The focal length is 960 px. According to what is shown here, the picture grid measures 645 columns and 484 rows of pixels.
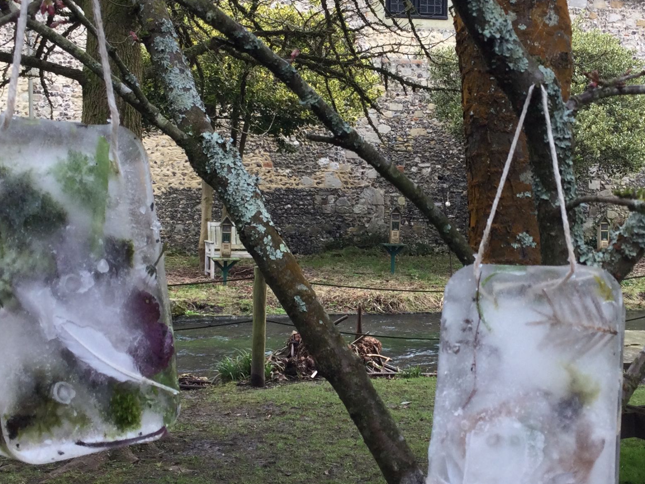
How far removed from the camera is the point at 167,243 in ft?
61.5

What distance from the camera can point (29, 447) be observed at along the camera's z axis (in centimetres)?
135

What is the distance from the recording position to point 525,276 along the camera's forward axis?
1.28 metres

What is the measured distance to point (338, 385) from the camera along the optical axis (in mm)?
2054

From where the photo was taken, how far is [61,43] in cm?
248

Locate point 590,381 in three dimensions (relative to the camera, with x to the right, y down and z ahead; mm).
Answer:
(358, 186, 1261)

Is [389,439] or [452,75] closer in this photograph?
[389,439]

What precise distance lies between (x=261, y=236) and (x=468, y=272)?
806 mm

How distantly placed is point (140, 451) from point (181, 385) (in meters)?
2.42

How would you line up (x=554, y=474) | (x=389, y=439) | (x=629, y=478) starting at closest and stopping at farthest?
(x=554, y=474) < (x=389, y=439) < (x=629, y=478)

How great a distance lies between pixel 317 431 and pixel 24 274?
17.1 feet

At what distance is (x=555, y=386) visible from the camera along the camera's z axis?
1.27 m

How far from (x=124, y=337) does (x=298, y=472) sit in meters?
4.24

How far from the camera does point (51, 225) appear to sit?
1.39m

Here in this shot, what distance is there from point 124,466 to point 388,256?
40.2 feet

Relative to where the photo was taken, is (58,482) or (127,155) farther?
(58,482)

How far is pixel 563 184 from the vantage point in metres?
1.55

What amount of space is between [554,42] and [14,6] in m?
1.00

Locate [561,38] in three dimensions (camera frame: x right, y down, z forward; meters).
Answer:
(0.46, -0.39, 1.80)

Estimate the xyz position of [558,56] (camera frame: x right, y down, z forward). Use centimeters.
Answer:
(45, -35, 179)

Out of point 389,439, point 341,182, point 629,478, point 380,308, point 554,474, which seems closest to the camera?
point 554,474

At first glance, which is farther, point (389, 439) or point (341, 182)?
point (341, 182)

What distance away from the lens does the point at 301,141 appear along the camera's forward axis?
18.4 m
